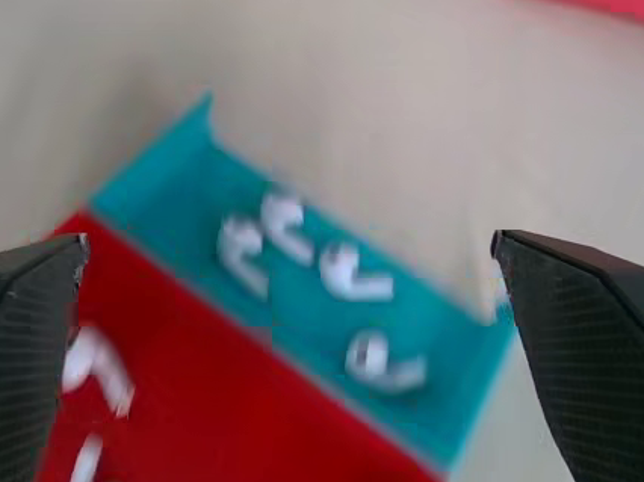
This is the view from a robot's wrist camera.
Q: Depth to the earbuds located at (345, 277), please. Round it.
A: 9 in
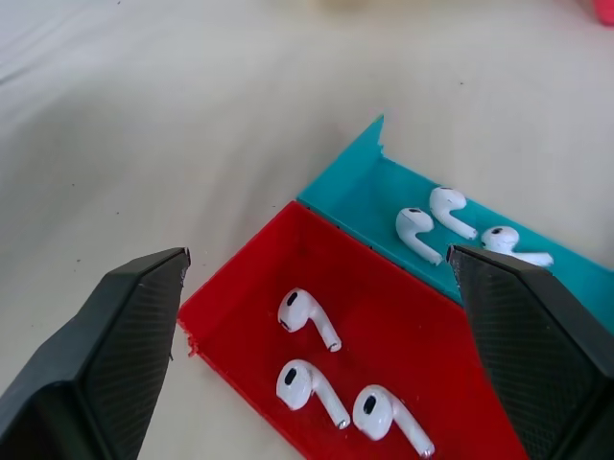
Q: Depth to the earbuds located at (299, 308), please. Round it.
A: 6 in
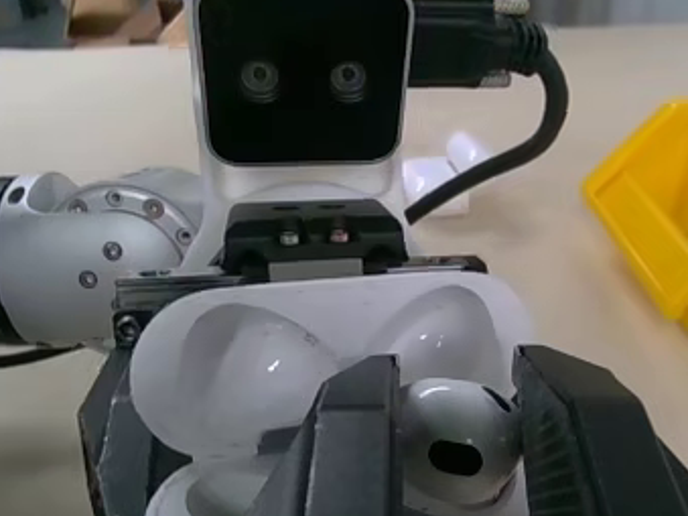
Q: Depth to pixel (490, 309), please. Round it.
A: 5 in
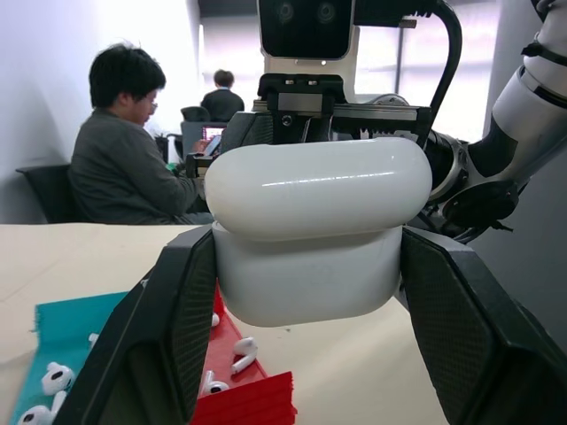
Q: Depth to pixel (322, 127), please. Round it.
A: 6 in
